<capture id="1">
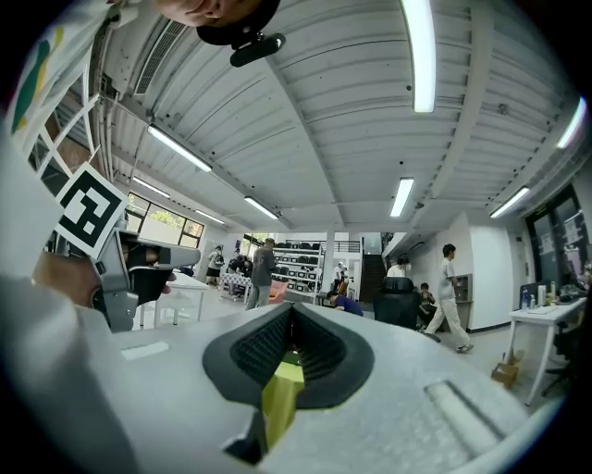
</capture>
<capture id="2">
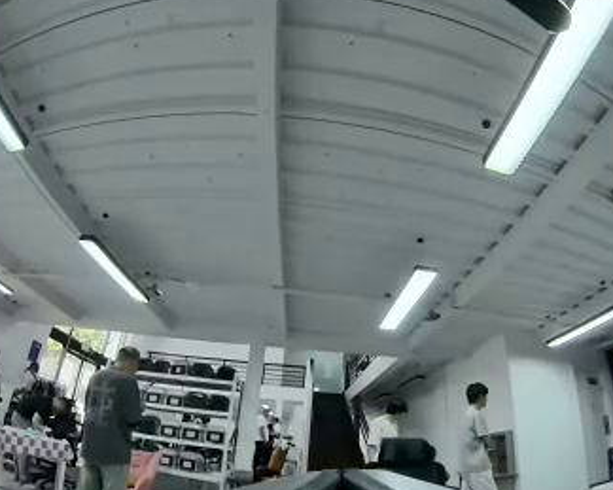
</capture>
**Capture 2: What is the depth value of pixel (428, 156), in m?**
1.82

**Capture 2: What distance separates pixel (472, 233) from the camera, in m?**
2.25

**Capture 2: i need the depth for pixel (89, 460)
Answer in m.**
1.30

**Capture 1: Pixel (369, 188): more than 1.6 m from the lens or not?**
Yes

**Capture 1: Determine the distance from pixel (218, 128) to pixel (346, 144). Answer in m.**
1.82

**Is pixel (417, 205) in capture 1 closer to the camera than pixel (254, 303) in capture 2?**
Yes

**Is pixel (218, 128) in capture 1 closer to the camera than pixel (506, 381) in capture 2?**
Yes

